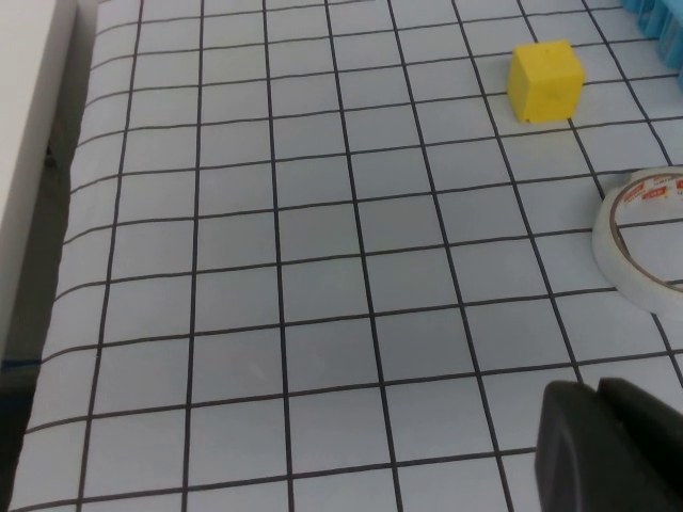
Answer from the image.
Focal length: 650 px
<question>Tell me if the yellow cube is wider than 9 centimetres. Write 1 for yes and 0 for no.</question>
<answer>0</answer>
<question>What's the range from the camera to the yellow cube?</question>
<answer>43.2 centimetres</answer>
